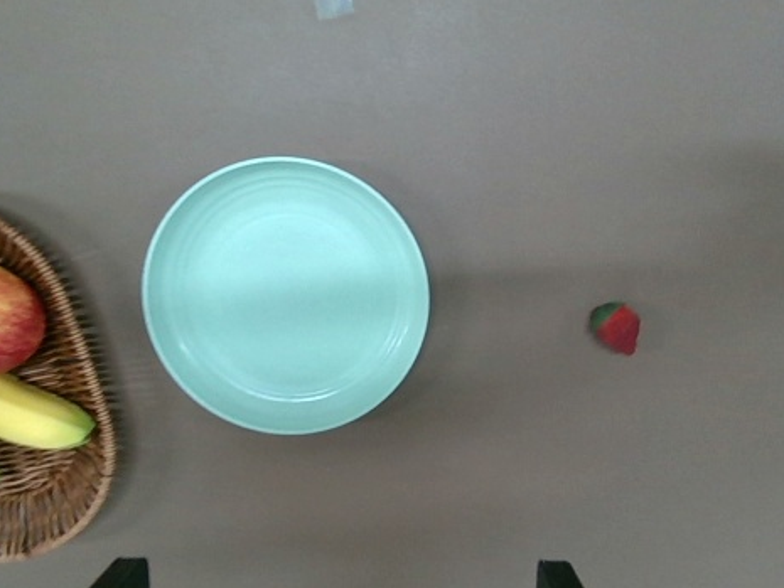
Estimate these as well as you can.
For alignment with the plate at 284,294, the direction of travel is left.
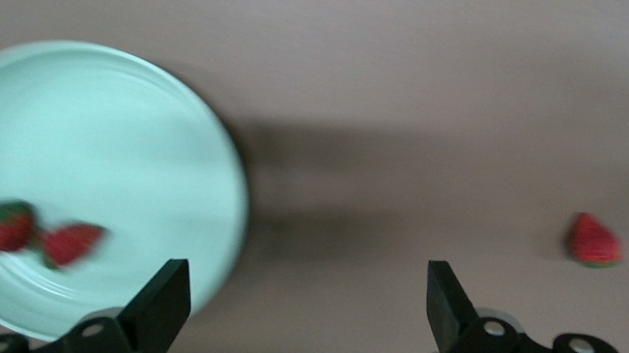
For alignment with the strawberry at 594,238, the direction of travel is right.
